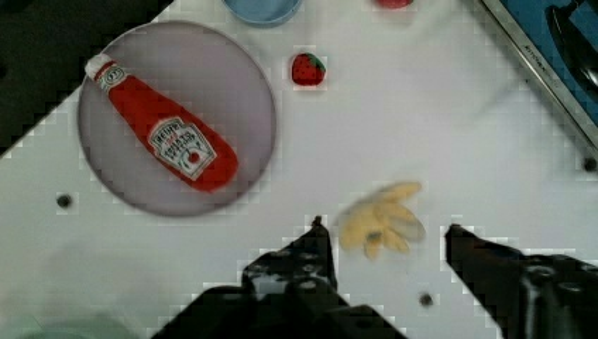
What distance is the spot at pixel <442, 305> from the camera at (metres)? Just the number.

0.586

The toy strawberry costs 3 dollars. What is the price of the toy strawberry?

The toy strawberry costs 3 dollars.

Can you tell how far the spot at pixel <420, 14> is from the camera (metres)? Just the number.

0.593

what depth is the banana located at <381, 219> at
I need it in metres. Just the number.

0.589

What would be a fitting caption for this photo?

A robot gripper hovers over a white table set with toy-like food and a round plate.

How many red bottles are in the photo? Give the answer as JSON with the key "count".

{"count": 1}

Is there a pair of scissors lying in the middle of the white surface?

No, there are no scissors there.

